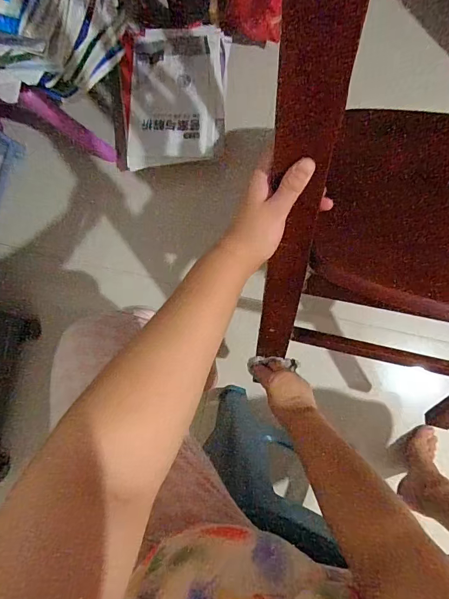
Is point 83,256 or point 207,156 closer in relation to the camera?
point 207,156

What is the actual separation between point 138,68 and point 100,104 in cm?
13.7

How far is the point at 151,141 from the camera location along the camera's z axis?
0.888m

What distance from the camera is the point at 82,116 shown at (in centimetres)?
91.6

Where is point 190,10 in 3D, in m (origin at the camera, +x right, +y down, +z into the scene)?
(-0.078, -0.658, 0.851)

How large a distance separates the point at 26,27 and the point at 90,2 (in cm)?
13.7

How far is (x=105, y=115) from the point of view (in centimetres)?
96.3

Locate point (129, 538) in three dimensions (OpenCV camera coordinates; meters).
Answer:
(-0.066, 0.165, 0.258)

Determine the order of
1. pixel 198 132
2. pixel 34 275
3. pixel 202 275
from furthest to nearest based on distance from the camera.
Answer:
pixel 34 275, pixel 198 132, pixel 202 275

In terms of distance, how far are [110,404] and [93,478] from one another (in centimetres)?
5.1

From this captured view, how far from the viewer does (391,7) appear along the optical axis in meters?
0.973

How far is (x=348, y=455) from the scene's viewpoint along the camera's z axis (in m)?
0.466

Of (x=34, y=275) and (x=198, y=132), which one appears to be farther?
(x=34, y=275)

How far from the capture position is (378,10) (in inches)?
39.05

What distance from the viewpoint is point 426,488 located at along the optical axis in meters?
0.781

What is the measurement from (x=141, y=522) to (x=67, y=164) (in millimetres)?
918

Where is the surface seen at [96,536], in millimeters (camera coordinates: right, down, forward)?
(-81, 149, 236)

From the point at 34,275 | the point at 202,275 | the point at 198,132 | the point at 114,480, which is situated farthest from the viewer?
the point at 34,275

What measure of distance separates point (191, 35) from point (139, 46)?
0.411ft

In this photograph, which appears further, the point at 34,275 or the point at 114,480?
the point at 34,275

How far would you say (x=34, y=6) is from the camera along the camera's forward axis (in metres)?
0.595

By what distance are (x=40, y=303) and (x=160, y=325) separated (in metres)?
0.792

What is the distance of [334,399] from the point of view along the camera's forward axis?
0.970 meters
